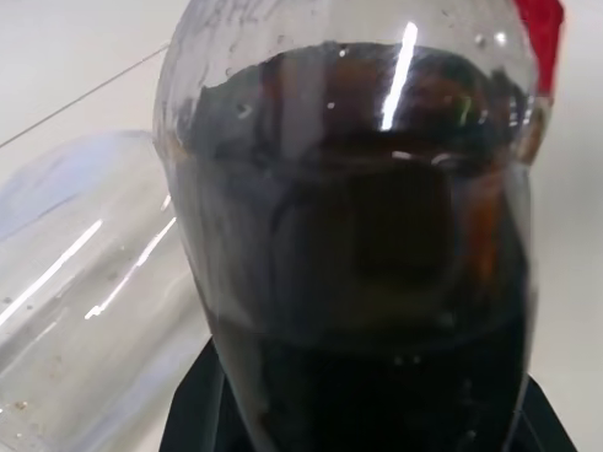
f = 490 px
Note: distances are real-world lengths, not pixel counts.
Measure the straight-line distance from the spot at (193, 440) to the spot at (156, 274).

approximately 12.3 cm

If you stretched a string from the spot at (136, 332) straight to the spot at (134, 58), how long would it be?

approximately 23.8 cm

How far from the camera would you say the spot at (74, 111) is?

approximately 27.8 cm

